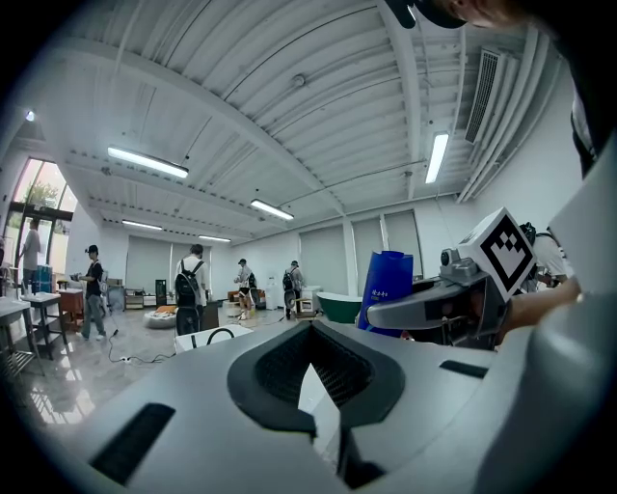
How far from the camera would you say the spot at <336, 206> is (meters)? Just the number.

3.38

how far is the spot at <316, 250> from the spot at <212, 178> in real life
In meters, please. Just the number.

3.22

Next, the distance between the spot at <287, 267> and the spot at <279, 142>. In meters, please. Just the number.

3.66

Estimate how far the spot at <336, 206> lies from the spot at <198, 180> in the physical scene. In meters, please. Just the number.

2.99

